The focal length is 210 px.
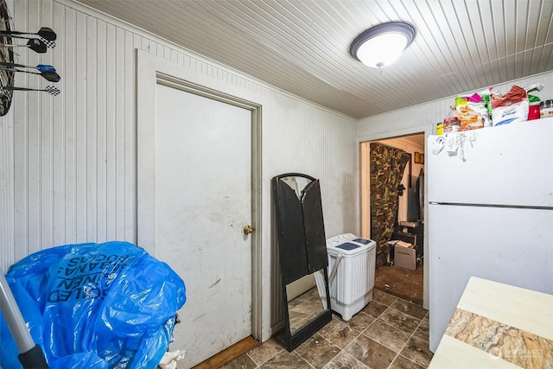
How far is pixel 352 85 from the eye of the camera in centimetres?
200

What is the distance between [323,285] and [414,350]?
844 millimetres

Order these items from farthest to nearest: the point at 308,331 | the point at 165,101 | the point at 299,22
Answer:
1. the point at 308,331
2. the point at 165,101
3. the point at 299,22

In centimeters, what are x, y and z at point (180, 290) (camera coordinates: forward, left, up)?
(81, 36, -40)

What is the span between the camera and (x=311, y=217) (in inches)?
85.6

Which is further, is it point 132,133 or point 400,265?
point 400,265

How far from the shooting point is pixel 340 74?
5.90 feet

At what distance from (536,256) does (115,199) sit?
96.9 inches

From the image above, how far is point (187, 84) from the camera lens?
1.51 meters

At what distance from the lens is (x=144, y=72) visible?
4.27ft

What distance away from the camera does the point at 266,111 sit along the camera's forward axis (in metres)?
1.93

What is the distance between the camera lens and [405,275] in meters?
3.15

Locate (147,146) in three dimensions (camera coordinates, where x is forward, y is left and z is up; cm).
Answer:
(132, 79, 23)

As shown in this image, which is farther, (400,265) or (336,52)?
(400,265)

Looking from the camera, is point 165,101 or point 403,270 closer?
point 165,101

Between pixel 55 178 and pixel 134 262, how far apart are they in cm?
71

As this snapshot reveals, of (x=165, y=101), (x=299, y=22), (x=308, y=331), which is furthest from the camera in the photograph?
(x=308, y=331)

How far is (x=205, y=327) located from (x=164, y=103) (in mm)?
1685

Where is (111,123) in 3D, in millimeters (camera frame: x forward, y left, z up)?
(1220, 935, 348)

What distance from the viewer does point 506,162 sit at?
4.34ft

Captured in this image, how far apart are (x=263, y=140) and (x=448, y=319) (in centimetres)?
196

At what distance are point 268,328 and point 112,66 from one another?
2.24m

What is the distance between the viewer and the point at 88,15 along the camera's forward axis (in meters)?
1.14
